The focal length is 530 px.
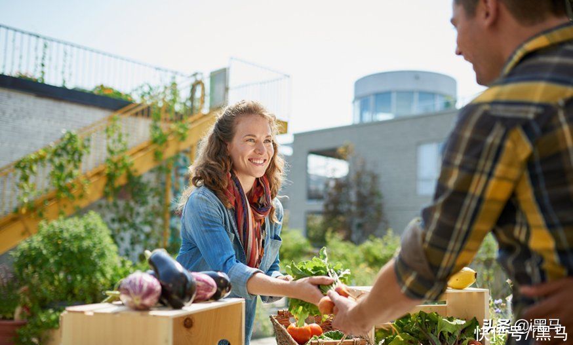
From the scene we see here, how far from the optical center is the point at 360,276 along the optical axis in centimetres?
897

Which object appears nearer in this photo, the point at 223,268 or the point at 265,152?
the point at 223,268

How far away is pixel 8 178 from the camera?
9.50 meters

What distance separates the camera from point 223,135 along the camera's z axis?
309 centimetres

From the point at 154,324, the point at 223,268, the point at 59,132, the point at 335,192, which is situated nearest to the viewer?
the point at 154,324

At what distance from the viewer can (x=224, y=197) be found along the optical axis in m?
2.84

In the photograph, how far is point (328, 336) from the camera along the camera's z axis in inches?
114

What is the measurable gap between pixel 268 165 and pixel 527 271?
6.82 ft

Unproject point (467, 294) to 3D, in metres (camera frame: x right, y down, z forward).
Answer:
(0.99, 0.67, 2.92)

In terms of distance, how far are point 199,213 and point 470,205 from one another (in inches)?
64.9

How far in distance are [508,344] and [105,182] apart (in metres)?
9.79

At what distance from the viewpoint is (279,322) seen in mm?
3109

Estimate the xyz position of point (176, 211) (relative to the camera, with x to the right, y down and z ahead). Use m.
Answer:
(-0.68, 0.24, 3.25)

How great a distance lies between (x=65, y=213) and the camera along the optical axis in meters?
9.60

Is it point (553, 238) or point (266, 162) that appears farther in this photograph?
point (266, 162)

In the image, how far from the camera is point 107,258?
720cm

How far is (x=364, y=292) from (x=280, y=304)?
29.9 feet

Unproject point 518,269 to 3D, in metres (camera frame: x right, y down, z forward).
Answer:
(0.60, 0.25, 1.37)

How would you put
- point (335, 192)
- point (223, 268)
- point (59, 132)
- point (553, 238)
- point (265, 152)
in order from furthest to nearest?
point (335, 192), point (59, 132), point (265, 152), point (223, 268), point (553, 238)

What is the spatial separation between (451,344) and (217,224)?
1.31 metres

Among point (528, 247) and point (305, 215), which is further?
point (305, 215)

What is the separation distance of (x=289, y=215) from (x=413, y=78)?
10100 millimetres

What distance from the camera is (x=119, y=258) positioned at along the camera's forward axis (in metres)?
8.09
